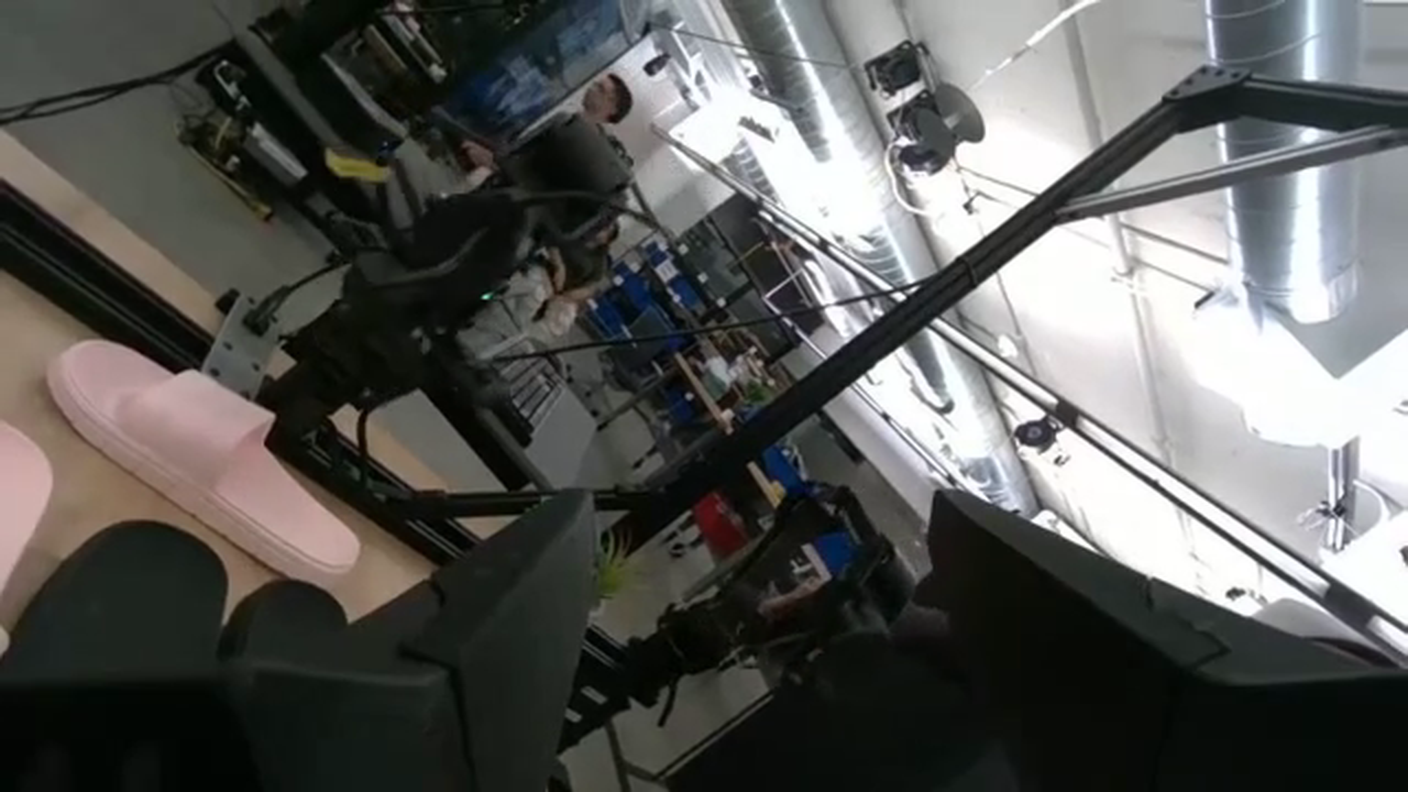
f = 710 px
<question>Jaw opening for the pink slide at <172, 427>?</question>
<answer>8.7 cm</answer>
